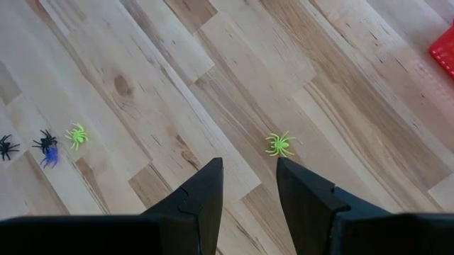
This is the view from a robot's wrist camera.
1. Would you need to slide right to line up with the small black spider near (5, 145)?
no
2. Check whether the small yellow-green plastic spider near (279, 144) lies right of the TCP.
yes
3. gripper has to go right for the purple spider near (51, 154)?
no
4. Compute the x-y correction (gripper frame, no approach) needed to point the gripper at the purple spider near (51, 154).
left: 24.8cm / down: 8.4cm
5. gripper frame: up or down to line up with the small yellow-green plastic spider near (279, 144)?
down
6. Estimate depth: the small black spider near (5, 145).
31.1cm
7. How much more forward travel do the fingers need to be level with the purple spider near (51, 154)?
17.4cm
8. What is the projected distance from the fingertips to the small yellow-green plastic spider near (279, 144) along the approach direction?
14.6cm
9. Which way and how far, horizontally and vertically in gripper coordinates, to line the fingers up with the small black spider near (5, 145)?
left: 31.7cm / down: 7.6cm
